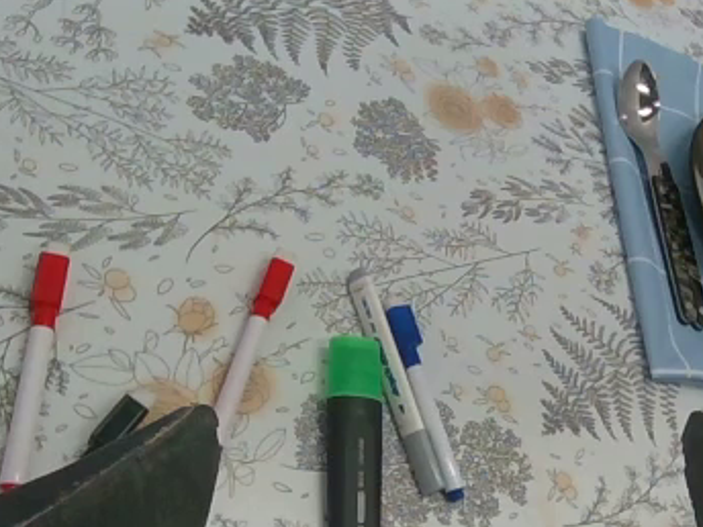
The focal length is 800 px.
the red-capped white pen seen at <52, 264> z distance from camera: 338 millimeters
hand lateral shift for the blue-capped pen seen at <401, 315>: left: 28 millimeters
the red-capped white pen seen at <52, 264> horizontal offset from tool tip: left: 171 millimeters
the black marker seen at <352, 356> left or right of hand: left
